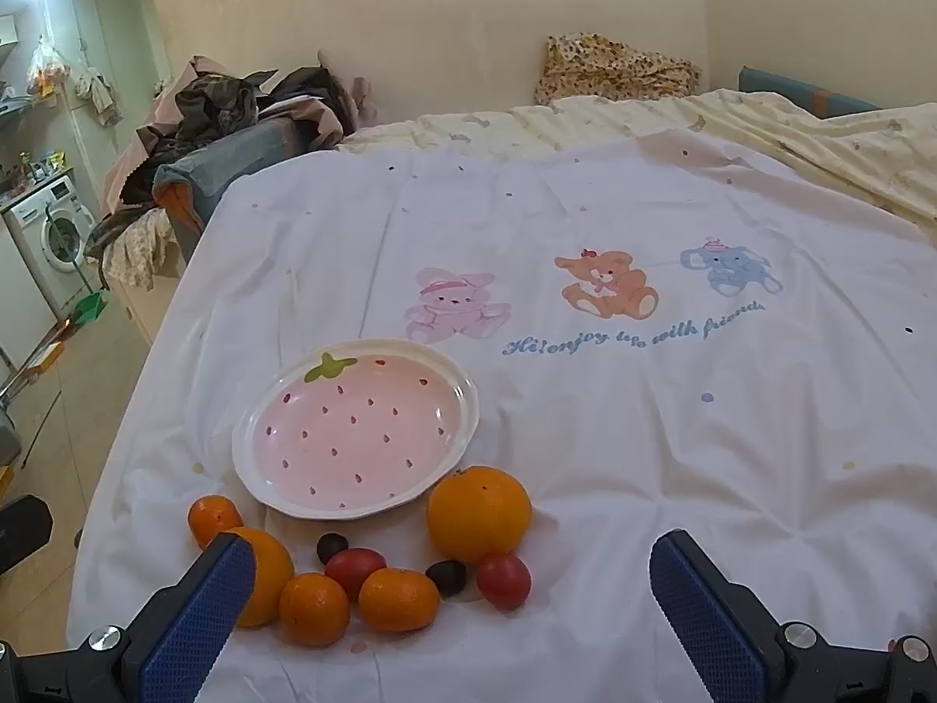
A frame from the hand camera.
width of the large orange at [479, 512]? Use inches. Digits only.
2.5
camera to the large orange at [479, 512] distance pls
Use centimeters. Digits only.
26.8
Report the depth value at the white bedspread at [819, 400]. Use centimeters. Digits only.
30.1
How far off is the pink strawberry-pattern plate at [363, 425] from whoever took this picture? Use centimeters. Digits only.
39.5
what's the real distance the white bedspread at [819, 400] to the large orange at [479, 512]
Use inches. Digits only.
11.3
